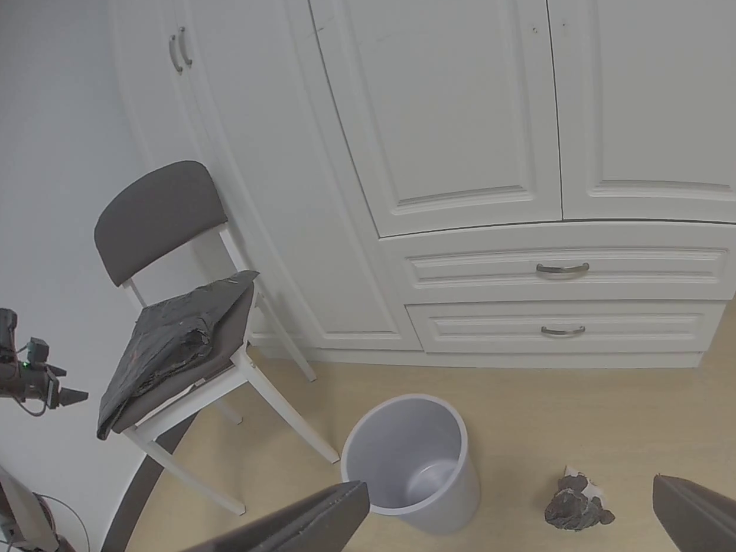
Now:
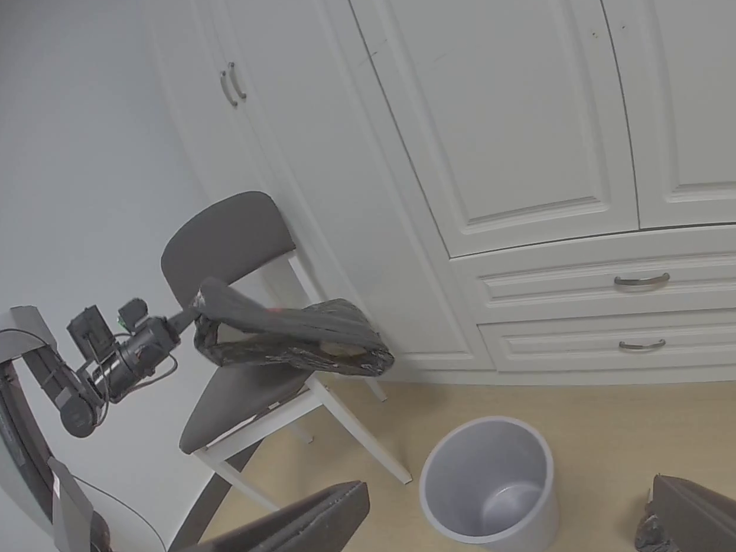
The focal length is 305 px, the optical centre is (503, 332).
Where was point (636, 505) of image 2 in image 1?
[551, 481]
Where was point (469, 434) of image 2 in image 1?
[390, 411]
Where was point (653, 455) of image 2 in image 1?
[570, 435]
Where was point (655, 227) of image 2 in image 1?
[577, 219]
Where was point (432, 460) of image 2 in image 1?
[353, 436]
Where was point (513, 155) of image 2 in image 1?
[445, 140]
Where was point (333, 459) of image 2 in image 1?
[262, 439]
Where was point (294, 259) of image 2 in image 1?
[225, 232]
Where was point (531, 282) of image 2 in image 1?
[457, 265]
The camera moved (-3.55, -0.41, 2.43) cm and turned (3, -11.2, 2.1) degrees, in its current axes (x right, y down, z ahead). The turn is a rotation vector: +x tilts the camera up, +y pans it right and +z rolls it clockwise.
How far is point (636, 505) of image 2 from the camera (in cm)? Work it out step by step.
In image 1: (551, 481)
Lens distortion: too large to triangulate
Estimated depth ≈ 55.6 cm
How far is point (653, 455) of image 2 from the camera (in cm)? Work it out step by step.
In image 1: (570, 435)
Lens distortion: too large to triangulate
Estimated depth ≈ 62.8 cm
